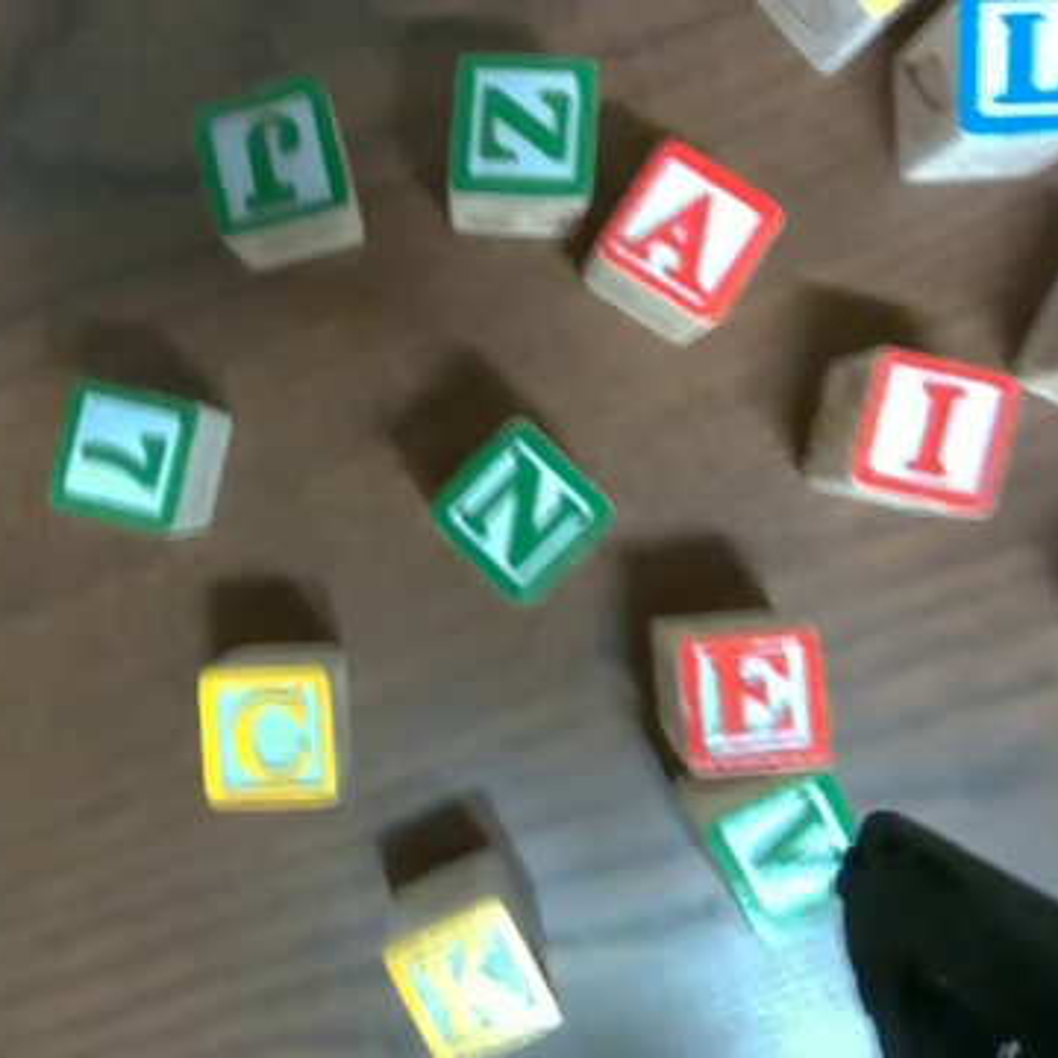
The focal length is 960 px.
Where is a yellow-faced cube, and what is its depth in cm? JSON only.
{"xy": [274, 745], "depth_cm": 21.1}
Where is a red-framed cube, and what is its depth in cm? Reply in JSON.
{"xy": [941, 401], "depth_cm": 19.6}
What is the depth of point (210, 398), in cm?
23.9
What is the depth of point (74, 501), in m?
0.21
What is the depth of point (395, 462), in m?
0.24
